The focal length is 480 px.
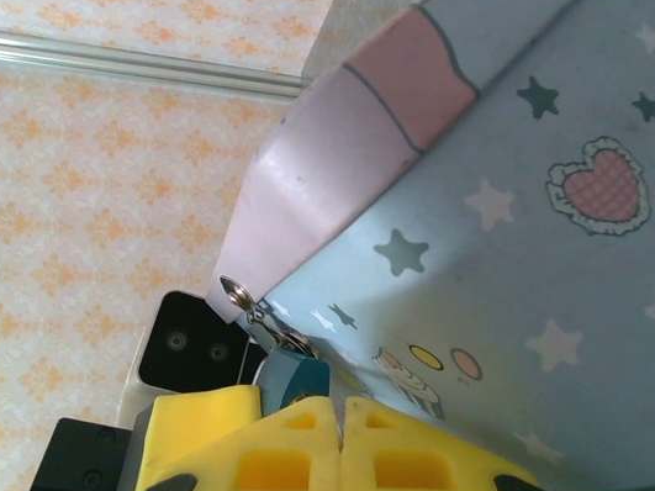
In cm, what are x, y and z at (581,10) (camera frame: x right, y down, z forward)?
(4.0, -3.7, 7.3)

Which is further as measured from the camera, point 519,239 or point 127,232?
point 127,232

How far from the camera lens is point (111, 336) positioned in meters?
0.705

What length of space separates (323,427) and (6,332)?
744 millimetres

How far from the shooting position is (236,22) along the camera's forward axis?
0.675 meters

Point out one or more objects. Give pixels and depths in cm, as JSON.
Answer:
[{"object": "padlock", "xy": [292, 378], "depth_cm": 11.2}]

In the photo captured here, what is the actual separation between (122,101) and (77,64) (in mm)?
80

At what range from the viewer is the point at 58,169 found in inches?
28.45

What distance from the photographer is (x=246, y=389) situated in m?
0.125

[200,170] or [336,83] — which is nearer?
[336,83]

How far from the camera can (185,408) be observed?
0.128m

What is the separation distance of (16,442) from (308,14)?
0.696 metres

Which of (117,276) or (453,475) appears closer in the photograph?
(453,475)

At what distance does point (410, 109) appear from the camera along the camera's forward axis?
0.066 m

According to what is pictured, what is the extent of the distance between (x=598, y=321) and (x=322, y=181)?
45 millimetres

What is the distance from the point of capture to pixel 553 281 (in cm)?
6.9

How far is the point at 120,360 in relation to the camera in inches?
27.64

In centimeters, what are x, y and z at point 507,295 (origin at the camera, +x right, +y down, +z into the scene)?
(2.7, 0.7, 7.0)
